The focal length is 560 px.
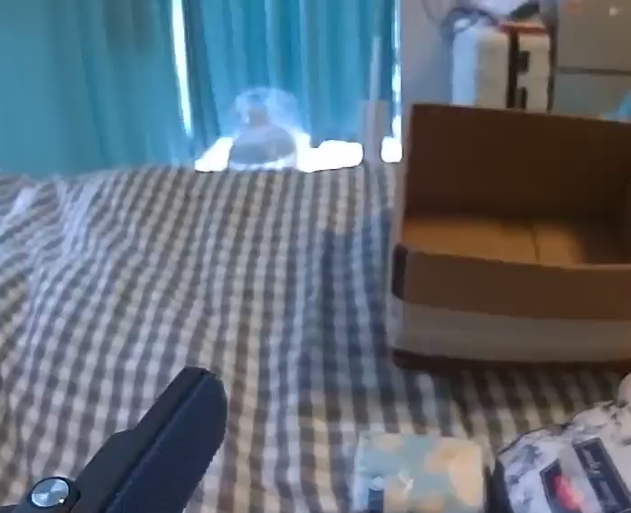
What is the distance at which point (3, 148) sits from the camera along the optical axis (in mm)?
1198

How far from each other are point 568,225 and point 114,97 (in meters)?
1.609

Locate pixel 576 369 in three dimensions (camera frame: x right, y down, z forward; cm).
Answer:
(18.2, 8.4, 36.0)

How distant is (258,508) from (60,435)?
160 mm

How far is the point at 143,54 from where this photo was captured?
6.162ft

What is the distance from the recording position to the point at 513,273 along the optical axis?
1.005 ft

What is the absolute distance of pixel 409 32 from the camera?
203.0 cm

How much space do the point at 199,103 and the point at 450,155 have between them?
2030 mm

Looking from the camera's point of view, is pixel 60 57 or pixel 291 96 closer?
pixel 60 57

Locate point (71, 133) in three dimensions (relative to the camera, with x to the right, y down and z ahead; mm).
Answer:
(-727, -333, 1491)

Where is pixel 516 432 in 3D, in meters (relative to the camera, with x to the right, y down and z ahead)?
(0.126, 0.117, 0.335)

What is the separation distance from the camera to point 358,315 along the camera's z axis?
0.433 meters

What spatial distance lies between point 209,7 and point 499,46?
1206mm

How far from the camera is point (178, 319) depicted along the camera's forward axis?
1.514ft

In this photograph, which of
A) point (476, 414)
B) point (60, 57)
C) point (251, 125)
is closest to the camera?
point (476, 414)

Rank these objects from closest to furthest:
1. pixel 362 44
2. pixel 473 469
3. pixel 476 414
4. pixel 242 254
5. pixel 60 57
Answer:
pixel 473 469 → pixel 476 414 → pixel 242 254 → pixel 60 57 → pixel 362 44

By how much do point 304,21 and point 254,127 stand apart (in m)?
0.695

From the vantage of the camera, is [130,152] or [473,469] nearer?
[473,469]

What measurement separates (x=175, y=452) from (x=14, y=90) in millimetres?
1411

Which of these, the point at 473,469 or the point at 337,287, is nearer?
the point at 473,469

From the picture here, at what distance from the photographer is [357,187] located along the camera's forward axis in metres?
0.589

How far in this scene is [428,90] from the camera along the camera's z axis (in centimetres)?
213.2

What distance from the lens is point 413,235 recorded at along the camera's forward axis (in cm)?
49.5
